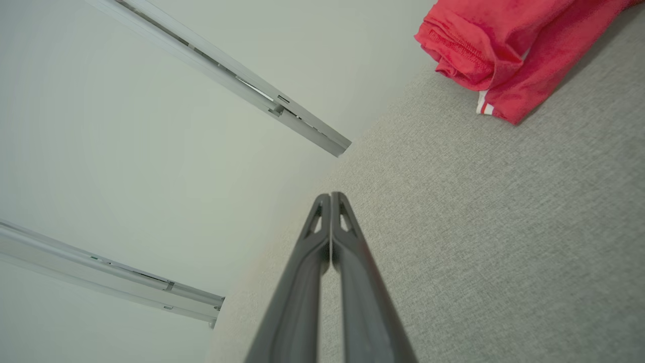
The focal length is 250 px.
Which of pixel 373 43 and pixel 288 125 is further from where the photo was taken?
pixel 288 125

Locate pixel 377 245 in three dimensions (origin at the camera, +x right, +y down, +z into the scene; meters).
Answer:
(0.057, 0.066, 0.254)

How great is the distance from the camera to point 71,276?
3.472ft

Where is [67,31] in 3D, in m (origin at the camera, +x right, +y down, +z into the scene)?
(-0.656, -0.388, 0.602)

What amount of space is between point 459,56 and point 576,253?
0.575ft

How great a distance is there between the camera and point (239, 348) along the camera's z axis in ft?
1.356

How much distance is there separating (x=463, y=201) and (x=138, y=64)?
0.832 meters

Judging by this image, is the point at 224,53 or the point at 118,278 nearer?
the point at 224,53

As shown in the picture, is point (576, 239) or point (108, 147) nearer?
point (576, 239)

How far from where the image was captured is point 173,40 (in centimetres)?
62.5

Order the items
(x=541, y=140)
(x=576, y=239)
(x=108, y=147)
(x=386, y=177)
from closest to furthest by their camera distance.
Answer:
(x=576, y=239)
(x=541, y=140)
(x=386, y=177)
(x=108, y=147)

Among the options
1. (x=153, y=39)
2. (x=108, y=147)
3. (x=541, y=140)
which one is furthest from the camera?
(x=108, y=147)

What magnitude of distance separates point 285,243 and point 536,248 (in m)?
0.383

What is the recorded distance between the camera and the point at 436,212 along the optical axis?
0.703 feet

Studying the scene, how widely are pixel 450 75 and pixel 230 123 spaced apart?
2.174 ft

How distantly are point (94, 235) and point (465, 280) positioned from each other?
138.6 cm

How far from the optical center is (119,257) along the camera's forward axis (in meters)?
1.116

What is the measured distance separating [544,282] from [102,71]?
3.188ft

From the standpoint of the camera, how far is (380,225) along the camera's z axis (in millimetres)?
265

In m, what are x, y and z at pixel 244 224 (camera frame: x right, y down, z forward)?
(-0.311, 0.174, 1.006)

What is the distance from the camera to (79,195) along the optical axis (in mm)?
911

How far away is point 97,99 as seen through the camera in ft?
2.324

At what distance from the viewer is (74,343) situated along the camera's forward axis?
3.041 feet
